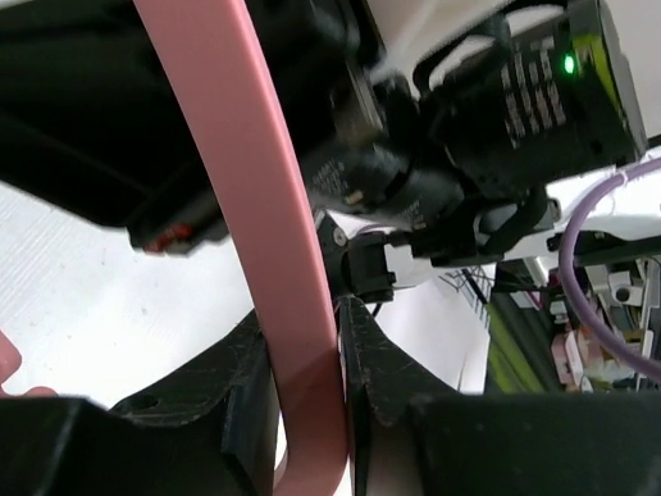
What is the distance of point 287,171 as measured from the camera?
0.094 metres

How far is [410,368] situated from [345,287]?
1.839ft

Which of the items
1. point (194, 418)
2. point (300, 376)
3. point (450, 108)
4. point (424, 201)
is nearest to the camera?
point (194, 418)

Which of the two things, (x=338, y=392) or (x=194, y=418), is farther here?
(x=338, y=392)

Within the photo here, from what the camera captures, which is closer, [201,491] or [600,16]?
[201,491]

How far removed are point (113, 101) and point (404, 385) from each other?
0.359 ft

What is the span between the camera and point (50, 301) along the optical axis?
1.371 ft

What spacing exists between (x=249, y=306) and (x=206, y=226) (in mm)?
445

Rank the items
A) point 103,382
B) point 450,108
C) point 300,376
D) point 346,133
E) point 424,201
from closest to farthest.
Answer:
point 300,376, point 346,133, point 450,108, point 424,201, point 103,382

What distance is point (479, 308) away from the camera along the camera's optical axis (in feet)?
3.928

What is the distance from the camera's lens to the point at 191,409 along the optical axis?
0.070m

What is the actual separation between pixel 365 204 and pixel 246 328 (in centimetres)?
10.1

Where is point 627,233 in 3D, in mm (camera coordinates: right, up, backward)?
(219, 10, -368)

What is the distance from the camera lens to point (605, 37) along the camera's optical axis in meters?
0.157

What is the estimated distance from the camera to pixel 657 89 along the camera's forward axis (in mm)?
709

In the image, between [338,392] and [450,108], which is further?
[450,108]

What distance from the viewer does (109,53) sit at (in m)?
0.127

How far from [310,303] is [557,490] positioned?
0.255ft

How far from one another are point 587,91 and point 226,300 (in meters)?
0.474

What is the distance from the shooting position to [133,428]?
0.141ft

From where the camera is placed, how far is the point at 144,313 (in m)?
0.486

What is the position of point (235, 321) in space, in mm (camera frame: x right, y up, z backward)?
(-110, -85, -580)

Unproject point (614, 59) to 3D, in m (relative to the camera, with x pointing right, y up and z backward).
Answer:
(0.091, 0.060, -0.160)
